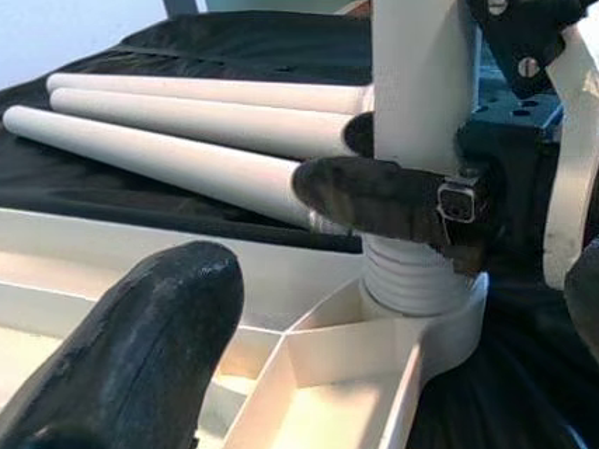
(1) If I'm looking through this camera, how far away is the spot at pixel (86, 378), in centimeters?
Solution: roughly 6.3 cm
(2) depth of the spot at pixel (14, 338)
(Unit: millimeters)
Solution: roughly 266 mm
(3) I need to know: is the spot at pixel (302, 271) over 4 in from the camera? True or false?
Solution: true
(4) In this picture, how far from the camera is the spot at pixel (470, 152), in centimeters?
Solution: roughly 17.5 cm
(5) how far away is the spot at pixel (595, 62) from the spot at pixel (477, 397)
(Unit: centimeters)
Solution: roughly 12.4 cm
